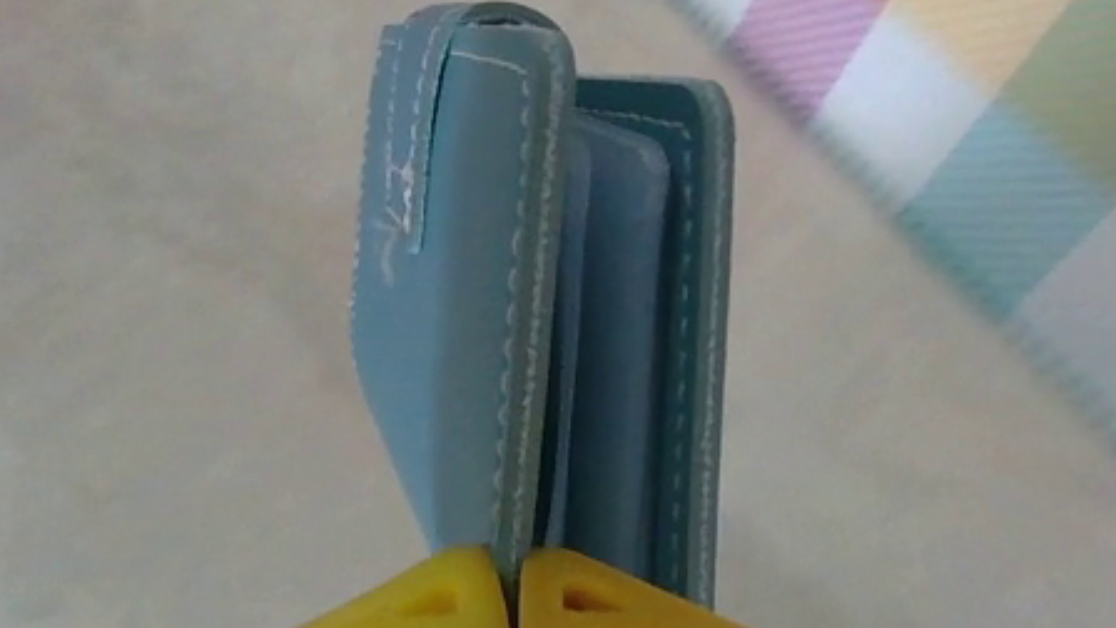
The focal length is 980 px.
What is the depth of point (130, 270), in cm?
41.4
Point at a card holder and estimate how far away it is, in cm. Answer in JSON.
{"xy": [546, 208], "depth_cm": 8.8}
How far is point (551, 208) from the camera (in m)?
0.088
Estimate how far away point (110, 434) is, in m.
0.361
